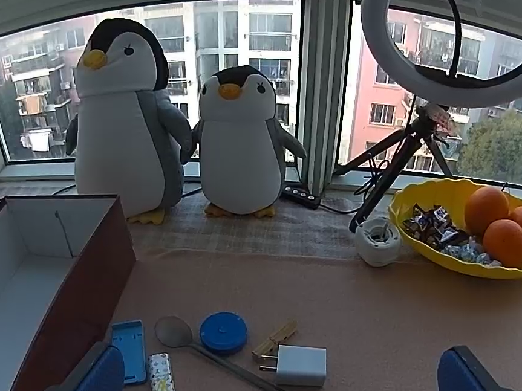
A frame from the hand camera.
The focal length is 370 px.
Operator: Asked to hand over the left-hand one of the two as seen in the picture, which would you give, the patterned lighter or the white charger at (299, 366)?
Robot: the patterned lighter
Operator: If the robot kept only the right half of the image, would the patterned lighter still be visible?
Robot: no
